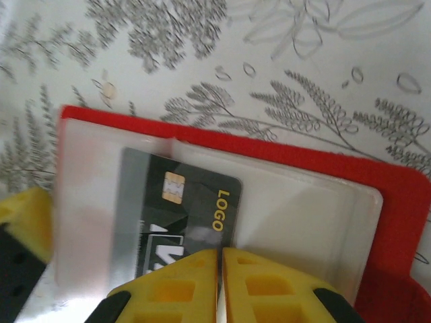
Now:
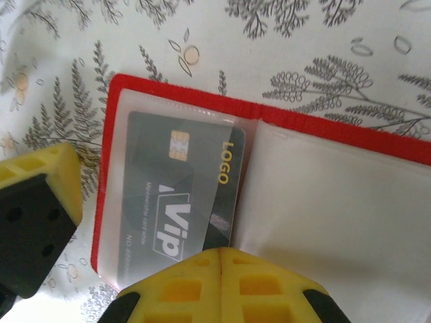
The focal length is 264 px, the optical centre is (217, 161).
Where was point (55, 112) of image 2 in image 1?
[16, 147]
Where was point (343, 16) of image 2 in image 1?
[208, 50]
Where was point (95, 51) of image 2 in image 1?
[41, 92]
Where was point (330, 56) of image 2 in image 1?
[202, 82]
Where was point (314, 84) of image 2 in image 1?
[194, 106]
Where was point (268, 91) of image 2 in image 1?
[163, 114]
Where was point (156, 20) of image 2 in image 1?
[83, 64]
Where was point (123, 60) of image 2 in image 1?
[62, 98]
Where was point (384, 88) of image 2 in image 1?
[241, 105]
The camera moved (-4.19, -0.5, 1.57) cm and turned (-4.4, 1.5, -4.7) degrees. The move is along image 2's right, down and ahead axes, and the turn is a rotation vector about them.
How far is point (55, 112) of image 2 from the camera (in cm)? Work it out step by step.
In image 1: (16, 147)
Lens distortion: small
With the camera's turn undone = (16, 147) rotated by (4.4, -1.5, 4.7) degrees = (6, 109)
Disparity in x = 6 − 55 = -49 px
Pixels from centre = 6 − 217 = -211 px
Depth = (focal length × move right − pixels from centre × move ahead) / disparity = (264 × (-4.19) − (-211) × 1.57) / (-49) = (-1106.16 − (-331.27)) / (-49) = -774.89 / (-49) = 15.8 cm
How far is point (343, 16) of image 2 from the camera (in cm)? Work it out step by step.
In image 1: (208, 50)
Lens distortion: small
With the camera's turn undone = (208, 50) rotated by (4.4, -1.5, 4.7) degrees = (211, 25)
Disparity in x = 211 − 343 = -132 px
Pixels from centre = 211 − 217 = -6 px
Depth = (focal length × move right − pixels from centre × move ahead) / disparity = (264 × (-4.19) − (-6) × 1.57) / (-132) = (-1106.16 − (-9.42)) / (-132) = -1096.74 / (-132) = 8.3 cm
